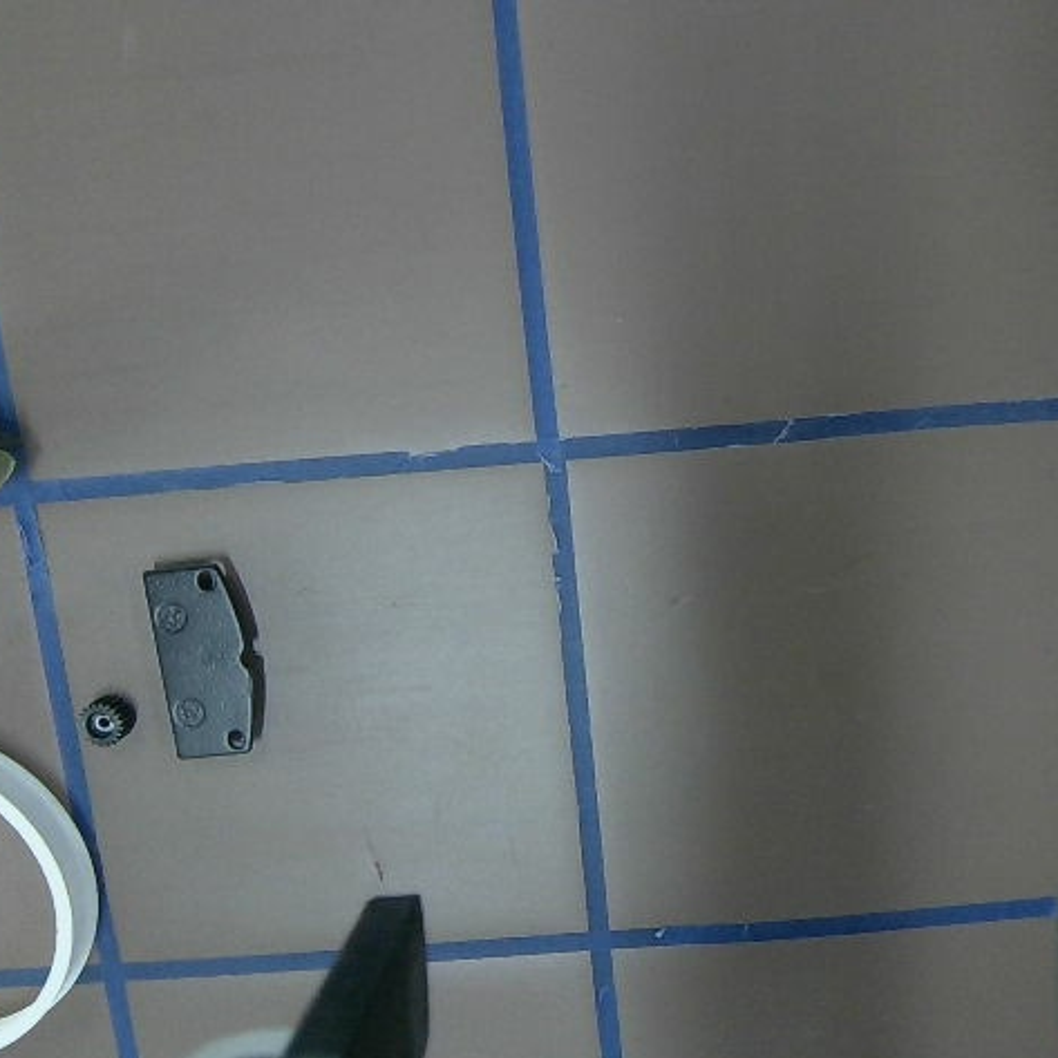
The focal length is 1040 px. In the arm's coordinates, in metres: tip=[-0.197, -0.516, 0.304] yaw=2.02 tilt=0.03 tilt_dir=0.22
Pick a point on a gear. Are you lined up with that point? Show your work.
Gear: at (106, 716)
Spot straight below the gripper: (688, 571)
Offset right in the image ~ -0.270 m
Offset up in the image ~ -0.061 m
Image right, in the arm's axes = (cos(yaw), sin(yaw)) = (cos(2.02), sin(2.02)) = (-0.434, 0.901)
Image up, in the arm's axes = (-sin(yaw), cos(yaw)) = (-0.901, -0.434)
Move = offset right * image right + offset up * image up = -0.270 * (-0.434, 0.901) + (-0.061) * (-0.901, -0.434) = (0.172, -0.217) m
New position = tip + move = (-0.197, -0.516) + (0.172, -0.217) = (-0.025, -0.733) m
Distance to move = sqrt(0.172**2 + (-0.217)**2) = 0.277 m
Lined up (within 0.02 m)? 0.277 >= 0.02, so no
